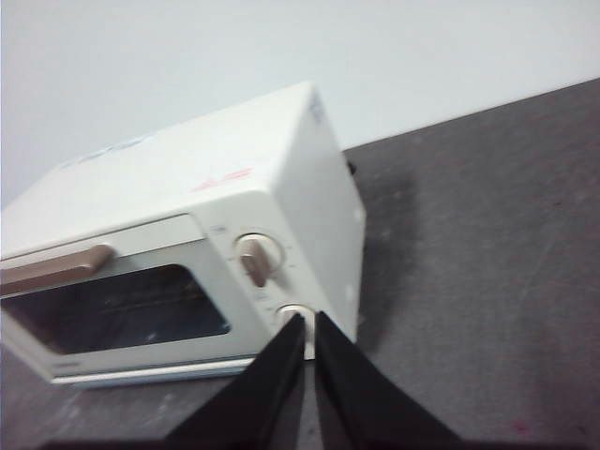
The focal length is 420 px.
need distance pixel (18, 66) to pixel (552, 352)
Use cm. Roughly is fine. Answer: 86 cm
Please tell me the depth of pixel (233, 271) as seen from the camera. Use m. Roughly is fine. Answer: 0.32 m
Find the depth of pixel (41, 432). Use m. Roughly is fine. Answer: 0.46 m
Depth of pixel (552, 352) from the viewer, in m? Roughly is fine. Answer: 0.33 m
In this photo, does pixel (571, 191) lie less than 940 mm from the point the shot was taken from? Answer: yes
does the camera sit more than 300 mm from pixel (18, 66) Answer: yes
